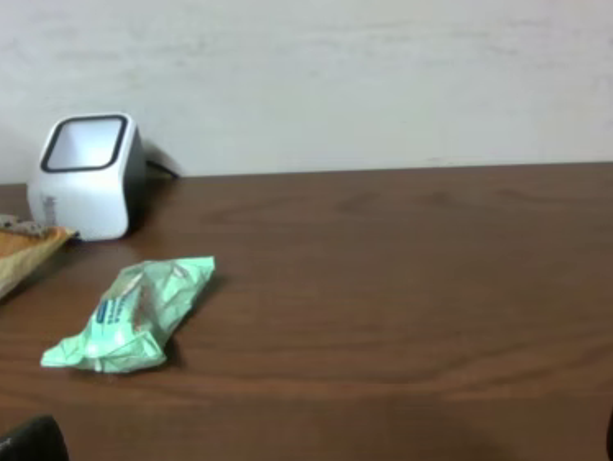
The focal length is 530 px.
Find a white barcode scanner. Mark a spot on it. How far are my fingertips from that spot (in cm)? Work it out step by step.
Where the fingertips would meet: at (321, 452), depth ≈ 9.5 cm
White barcode scanner: at (86, 191), depth ≈ 47.0 cm
Forward = object depth − fingertip depth = 47.0 − 9.5 = 37.5 cm
Right of the fingertips ≈ -21.0 cm
Down from the fingertips ≈ -9.3 cm
Total distance = √(forward² + right² + down²) = √(37.5² + (-21.0)² + (-9.3)²) = 44.0 cm
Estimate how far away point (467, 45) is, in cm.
53.4
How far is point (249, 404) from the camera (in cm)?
31.6
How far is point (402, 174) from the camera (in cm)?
59.2
